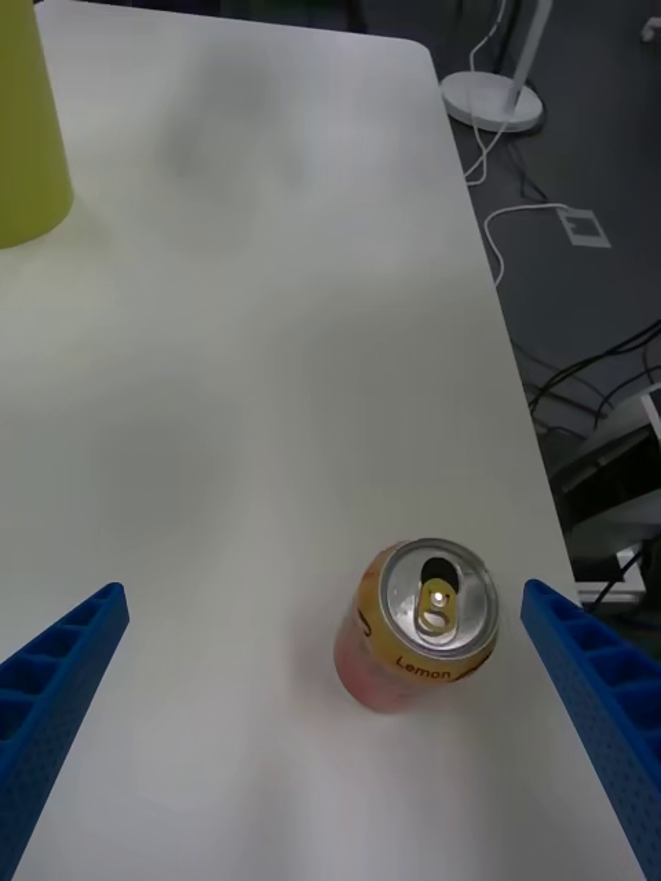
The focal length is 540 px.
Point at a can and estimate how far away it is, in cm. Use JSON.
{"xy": [409, 622], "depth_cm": 23.1}
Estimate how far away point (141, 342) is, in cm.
46.4
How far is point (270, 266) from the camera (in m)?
0.538
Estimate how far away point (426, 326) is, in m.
0.513
